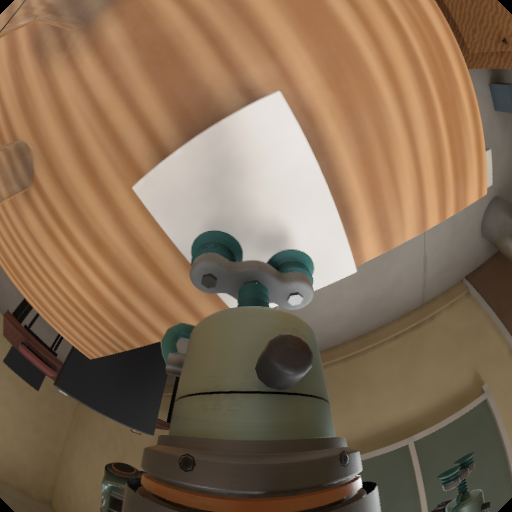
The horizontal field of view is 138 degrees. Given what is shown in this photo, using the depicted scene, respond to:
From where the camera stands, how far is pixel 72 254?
24.5 centimetres

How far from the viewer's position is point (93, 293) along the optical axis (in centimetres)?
28.9

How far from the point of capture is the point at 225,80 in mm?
145

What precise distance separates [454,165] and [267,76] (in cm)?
25.5

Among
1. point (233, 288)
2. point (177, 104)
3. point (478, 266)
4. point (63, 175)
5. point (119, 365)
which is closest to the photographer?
point (233, 288)

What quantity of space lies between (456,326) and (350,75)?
2210 mm

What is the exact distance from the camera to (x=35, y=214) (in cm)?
20.4

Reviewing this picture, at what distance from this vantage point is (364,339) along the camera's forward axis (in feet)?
5.57

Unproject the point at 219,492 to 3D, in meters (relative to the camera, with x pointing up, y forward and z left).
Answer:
(-0.042, 0.020, 0.006)

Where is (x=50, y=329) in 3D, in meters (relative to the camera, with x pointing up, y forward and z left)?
(-1.087, 1.947, 3.039)

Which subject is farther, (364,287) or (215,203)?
(364,287)

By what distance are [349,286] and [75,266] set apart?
59.31 inches

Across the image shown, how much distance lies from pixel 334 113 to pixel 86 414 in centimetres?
568.8

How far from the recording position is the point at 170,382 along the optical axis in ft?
7.73

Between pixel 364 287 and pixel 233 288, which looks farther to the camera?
pixel 364 287

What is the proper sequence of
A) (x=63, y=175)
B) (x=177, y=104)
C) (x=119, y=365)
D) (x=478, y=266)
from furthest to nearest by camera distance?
(x=478, y=266) > (x=119, y=365) > (x=63, y=175) > (x=177, y=104)

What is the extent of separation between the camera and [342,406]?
4.529ft

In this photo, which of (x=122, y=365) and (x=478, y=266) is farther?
(x=478, y=266)

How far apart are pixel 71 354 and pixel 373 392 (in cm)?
200.3

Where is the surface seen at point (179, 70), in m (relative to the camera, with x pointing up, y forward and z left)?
(0.174, 0.136, 0.072)

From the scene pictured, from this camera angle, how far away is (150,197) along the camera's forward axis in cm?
15.7

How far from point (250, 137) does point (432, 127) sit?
0.22 m

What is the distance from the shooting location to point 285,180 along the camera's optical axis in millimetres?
152
